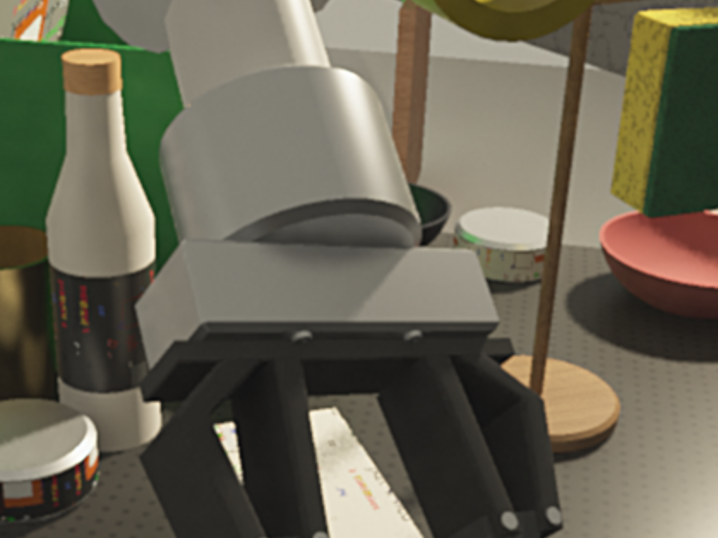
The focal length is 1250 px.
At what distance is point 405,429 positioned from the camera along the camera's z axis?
0.34 meters

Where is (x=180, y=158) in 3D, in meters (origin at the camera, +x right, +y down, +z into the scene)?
(-0.047, -0.029, 0.336)

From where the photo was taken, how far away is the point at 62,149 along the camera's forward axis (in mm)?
773

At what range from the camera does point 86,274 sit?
700 mm

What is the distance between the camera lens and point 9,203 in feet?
2.60

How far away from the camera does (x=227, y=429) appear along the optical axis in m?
0.64

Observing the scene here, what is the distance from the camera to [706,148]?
617 millimetres

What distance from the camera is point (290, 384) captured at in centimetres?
30.1

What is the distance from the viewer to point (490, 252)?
98.5 centimetres

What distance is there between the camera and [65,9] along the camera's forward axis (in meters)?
1.01
